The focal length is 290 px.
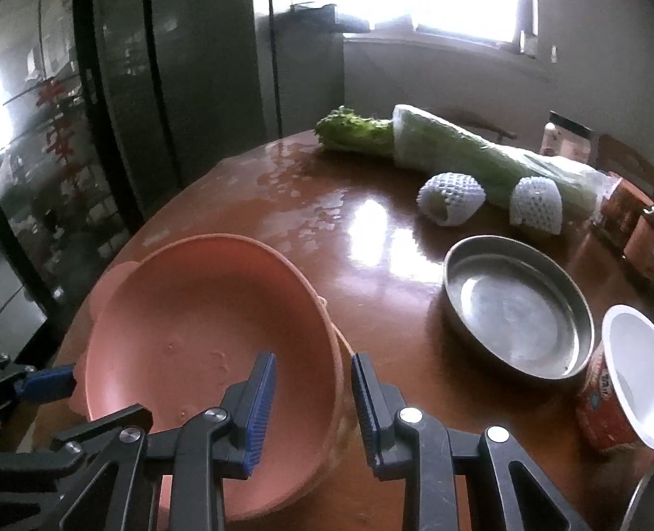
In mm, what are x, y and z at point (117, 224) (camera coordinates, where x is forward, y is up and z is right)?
(1413, 269, -1255)

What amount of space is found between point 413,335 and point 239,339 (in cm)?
10.7

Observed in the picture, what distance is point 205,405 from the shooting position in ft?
0.42

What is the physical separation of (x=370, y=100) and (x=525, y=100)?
70.7 cm

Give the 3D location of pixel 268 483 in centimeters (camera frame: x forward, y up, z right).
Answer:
(9.3, -8.9, -2.3)

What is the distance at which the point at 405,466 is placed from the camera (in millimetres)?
62

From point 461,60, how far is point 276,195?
117.1cm

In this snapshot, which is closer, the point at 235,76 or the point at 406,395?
the point at 406,395

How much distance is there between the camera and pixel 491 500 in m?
0.04

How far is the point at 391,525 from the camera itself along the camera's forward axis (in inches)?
3.64

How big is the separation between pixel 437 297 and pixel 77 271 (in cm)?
150.4

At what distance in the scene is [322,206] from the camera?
0.30m

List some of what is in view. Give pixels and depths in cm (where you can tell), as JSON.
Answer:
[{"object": "deep pink plate", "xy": [208, 330], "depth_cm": 15.4}, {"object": "glass-fronted cabinet", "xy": [39, 151]}, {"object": "white-lined paper bowl", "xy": [637, 382]}, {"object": "round metal pan", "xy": [517, 306], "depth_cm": 19.3}, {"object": "wrapped cabbage", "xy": [463, 151], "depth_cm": 29.0}]

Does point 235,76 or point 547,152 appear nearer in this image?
point 547,152

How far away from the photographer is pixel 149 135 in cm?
96.3

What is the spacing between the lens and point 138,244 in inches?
10.09

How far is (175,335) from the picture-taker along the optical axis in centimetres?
15.0

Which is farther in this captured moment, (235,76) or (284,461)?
(235,76)
